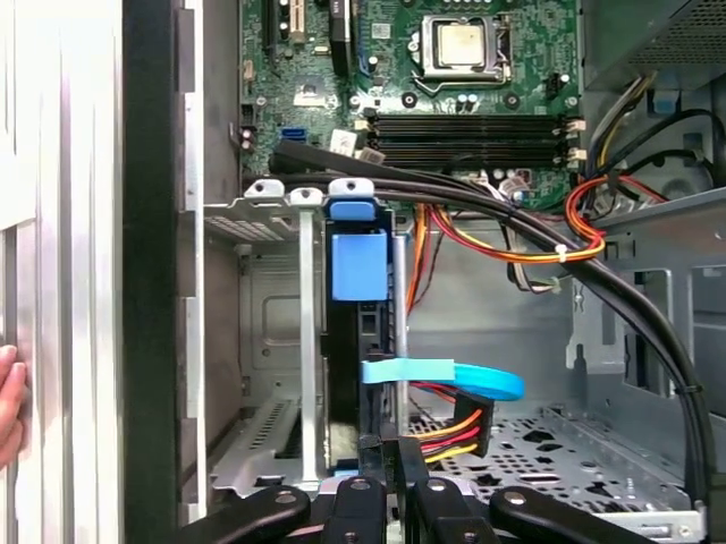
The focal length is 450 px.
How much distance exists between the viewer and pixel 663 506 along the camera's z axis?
7.50 inches

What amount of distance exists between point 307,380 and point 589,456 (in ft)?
0.578

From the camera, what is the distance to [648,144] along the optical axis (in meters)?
0.334

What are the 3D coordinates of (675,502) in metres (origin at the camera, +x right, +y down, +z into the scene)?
(0.132, 0.095, 0.187)

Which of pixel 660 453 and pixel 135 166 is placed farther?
pixel 660 453

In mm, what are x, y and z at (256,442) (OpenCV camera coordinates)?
(-54, 84, 227)

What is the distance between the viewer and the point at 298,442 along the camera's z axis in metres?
0.232

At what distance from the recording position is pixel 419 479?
0.114 m

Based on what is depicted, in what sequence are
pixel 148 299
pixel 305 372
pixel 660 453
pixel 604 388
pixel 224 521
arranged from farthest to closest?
1. pixel 604 388
2. pixel 660 453
3. pixel 305 372
4. pixel 148 299
5. pixel 224 521

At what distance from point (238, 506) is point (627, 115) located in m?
0.358

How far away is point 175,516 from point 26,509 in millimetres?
261

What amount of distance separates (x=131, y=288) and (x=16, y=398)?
246 millimetres

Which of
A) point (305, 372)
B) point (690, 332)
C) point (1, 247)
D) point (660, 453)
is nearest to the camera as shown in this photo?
point (305, 372)

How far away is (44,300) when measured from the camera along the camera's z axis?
326mm

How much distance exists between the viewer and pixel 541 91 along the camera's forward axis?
0.324m

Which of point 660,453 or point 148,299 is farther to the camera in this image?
point 660,453

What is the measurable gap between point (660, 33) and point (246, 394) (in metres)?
0.349

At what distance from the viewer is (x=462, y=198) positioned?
25.7 centimetres

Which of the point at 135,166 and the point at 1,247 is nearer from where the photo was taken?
the point at 135,166

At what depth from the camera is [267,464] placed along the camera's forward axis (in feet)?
0.654

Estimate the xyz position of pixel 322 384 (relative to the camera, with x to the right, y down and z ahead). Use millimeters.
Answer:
(-17, 44, 183)

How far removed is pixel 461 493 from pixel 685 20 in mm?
289

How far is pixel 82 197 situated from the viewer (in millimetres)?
329
